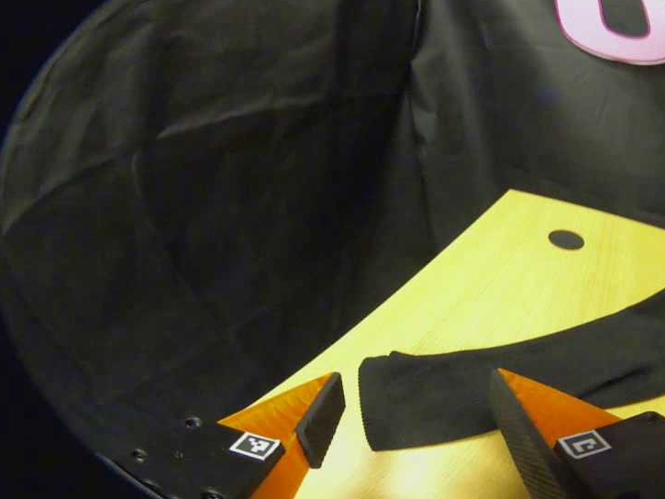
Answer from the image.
[INFO] range delta pixel [403, 121] minus pixel [304, 416]: 51.2 cm
[INFO] range delta pixel [387, 170] minus pixel [307, 410]: 52.9 cm
[INFO] range delta pixel [235, 255] minus pixel [482, 345]: 25.1 cm
